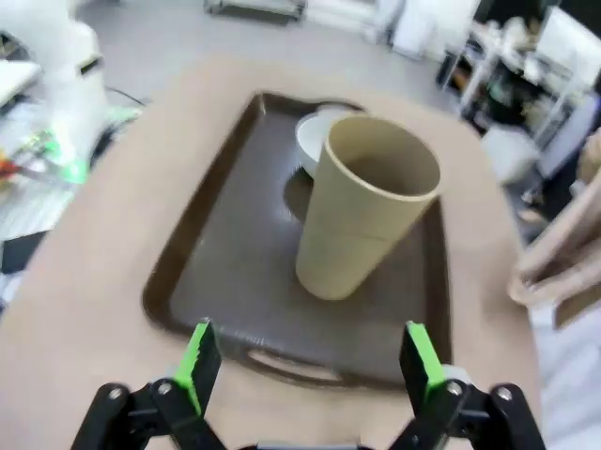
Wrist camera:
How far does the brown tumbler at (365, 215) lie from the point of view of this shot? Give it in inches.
8.2 inches

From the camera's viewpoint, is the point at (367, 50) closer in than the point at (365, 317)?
no

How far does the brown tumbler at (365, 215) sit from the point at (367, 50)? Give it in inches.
135.0 inches

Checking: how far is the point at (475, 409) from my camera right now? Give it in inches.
3.3 inches

